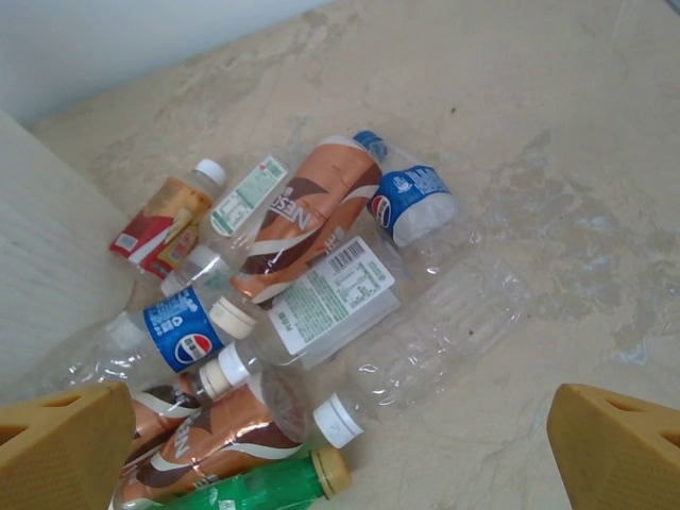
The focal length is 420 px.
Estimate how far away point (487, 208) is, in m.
0.353
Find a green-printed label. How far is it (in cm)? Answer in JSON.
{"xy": [244, 199], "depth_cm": 34.9}
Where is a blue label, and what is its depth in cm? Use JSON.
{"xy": [185, 337], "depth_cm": 31.2}
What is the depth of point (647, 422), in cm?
7.2
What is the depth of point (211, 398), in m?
0.320
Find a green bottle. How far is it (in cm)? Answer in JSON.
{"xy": [287, 483], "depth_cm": 25.8}
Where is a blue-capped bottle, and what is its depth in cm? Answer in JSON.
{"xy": [414, 204], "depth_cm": 31.9}
